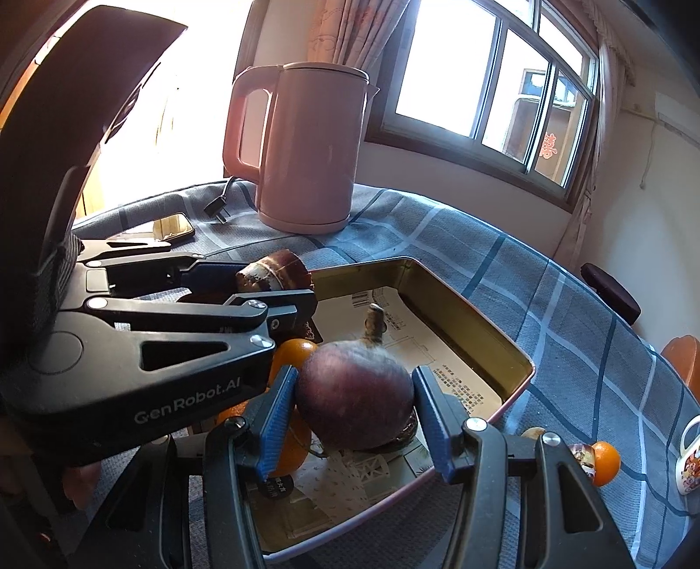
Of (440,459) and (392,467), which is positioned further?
(392,467)

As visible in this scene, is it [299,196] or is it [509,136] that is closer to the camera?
[299,196]

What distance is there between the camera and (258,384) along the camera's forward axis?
77 mm

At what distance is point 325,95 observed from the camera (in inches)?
9.63

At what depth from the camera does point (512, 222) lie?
143.7 cm

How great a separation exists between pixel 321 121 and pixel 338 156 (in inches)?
2.11

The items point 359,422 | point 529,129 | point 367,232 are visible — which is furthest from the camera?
point 529,129

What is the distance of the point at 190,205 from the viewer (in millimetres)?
322

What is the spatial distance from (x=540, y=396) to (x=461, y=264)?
18.6 cm

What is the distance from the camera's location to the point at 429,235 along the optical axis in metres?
0.340

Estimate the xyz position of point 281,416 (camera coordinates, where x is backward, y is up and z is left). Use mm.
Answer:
(-87, -41, 25)

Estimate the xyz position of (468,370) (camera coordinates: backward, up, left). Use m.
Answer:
(-0.195, -0.055, -0.091)

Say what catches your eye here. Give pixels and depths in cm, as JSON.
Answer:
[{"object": "stub stem", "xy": [373, 325], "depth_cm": 12.2}, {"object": "cane", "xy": [274, 273], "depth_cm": 12.9}, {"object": "tin", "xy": [463, 324], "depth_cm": 20.0}]

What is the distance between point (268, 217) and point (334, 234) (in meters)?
0.093

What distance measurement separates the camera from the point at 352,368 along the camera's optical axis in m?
0.096

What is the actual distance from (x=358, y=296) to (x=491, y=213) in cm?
146.6

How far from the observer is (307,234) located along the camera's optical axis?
1.111 feet

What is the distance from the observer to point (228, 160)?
29.5 cm
